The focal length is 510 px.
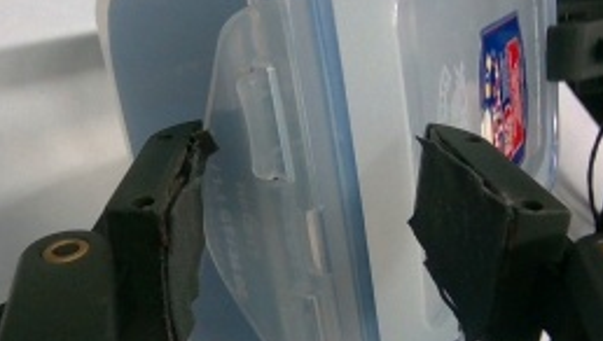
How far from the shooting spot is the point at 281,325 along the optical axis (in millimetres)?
109

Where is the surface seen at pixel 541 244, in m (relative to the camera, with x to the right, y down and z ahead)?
(0.033, 0.010, 0.073)

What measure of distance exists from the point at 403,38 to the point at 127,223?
75 millimetres

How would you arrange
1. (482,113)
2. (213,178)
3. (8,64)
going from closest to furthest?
1. (213,178)
2. (8,64)
3. (482,113)

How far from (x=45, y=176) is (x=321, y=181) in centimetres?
9.8

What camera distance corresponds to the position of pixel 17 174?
143 millimetres

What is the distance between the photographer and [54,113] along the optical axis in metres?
0.159

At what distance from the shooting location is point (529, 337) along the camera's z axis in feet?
0.266

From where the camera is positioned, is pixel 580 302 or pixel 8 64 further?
pixel 8 64

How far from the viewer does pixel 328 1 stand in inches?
3.40

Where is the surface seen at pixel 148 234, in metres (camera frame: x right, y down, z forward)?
(-0.022, 0.009, 0.072)

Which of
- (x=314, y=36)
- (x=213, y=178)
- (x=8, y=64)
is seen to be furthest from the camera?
(x=8, y=64)

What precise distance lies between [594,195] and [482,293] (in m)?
0.394

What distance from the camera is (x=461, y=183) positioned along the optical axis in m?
0.084

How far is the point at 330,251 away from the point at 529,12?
0.168 metres

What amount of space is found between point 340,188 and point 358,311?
0.024 meters

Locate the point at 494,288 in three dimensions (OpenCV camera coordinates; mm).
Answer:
(28, 17, 78)

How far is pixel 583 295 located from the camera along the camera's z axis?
0.216ft

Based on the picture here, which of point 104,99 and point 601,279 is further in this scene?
point 104,99

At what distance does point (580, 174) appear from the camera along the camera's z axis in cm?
42.0

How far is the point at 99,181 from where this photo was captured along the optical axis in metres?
0.158

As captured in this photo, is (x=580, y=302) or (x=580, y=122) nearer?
(x=580, y=302)

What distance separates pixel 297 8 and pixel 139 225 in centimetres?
4.3
